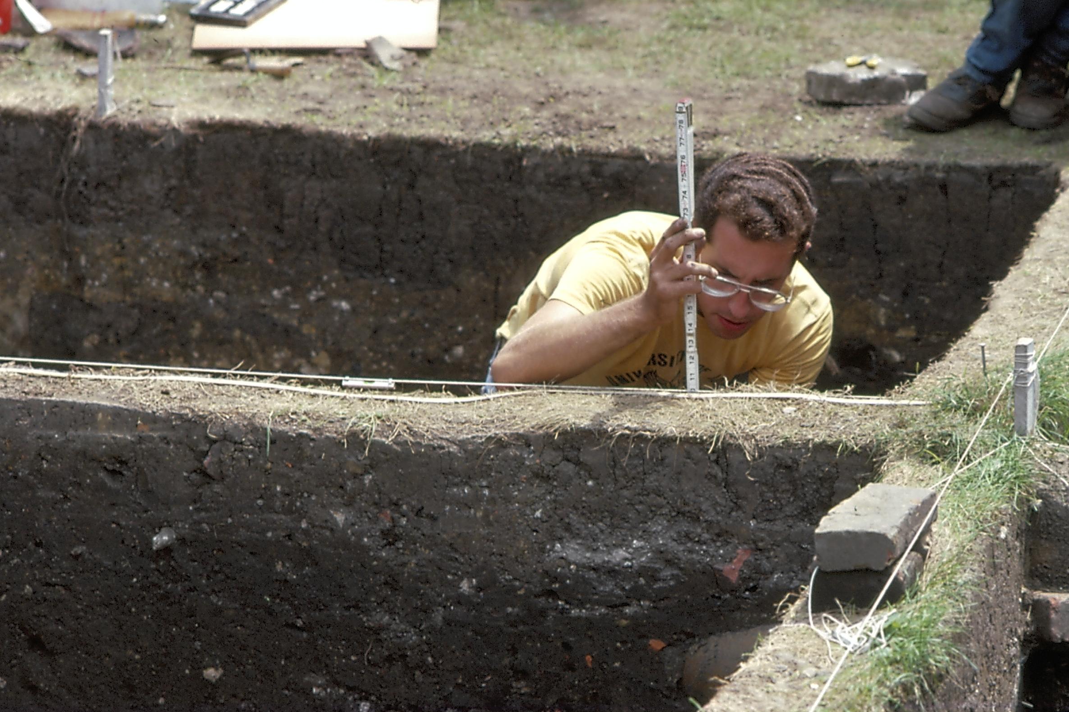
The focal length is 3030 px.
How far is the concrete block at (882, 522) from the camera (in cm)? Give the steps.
Edge pixels: (819, 567), (935, 494)
True size: about 24.6 cm
Size in pixels = sqrt((935 - 819)^2 + (567 - 494)^2) = 137 px
Depth = focal length * true size / size in pixels = 3030 * 24.6 / 137 = 544.1 cm
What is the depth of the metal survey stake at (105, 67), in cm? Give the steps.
Edge pixels: (106, 28), (105, 117)
True size: about 31.2 cm
Size in pixels = sqrt((106 - 105)^2 + (117 - 28)^2) = 89 px
Depth = focal length * true size / size in pixels = 3030 * 31.2 / 89 = 1062.2 cm
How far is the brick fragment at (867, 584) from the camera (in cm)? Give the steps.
Edge pixels: (812, 594), (922, 571)
True size: about 20.7 cm
Size in pixels = sqrt((922 - 812)^2 + (594 - 571)^2) = 112 px
Depth = focal length * true size / size in pixels = 3030 * 20.7 / 112 = 560.0 cm
